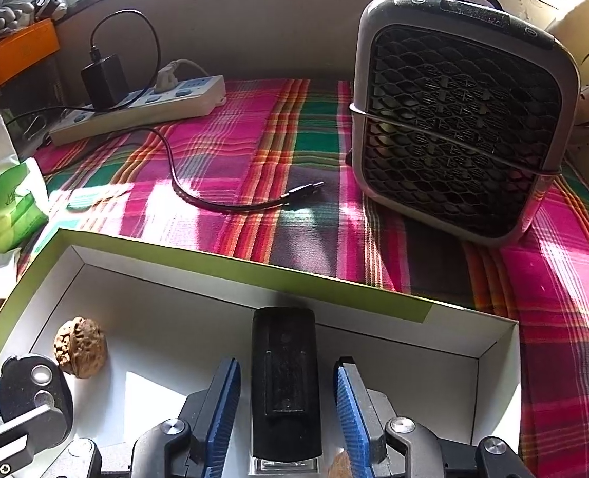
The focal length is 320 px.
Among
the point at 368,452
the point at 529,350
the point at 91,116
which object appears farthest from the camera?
the point at 91,116

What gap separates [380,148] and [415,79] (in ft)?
0.146

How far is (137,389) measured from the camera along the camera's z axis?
0.393 ft

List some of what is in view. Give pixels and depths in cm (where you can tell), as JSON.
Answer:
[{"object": "loose cable", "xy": [203, 199]}, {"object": "black rectangular block", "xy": [286, 384], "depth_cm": 9.9}, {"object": "small grey fan", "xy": [459, 116], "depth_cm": 12.6}, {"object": "brown walnut", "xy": [81, 347], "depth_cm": 11.5}]

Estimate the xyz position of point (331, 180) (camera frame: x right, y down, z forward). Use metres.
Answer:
(0.026, -0.040, 0.215)

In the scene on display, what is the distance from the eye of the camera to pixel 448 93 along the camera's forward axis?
12.3 centimetres

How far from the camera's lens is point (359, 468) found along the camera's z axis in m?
0.065

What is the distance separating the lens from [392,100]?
14.2cm

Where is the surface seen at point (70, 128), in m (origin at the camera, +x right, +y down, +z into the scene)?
(-0.293, -0.162, 0.327)

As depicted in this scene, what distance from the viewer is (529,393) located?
4.24 inches

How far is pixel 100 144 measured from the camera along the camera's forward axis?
1.012 ft

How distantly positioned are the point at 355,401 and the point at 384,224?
0.392 ft

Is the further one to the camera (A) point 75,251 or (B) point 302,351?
(A) point 75,251

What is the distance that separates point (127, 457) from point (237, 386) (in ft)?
0.172

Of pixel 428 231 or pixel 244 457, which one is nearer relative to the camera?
pixel 244 457

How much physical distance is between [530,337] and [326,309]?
0.115 m

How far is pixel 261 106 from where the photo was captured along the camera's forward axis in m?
0.324

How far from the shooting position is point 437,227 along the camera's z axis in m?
0.172
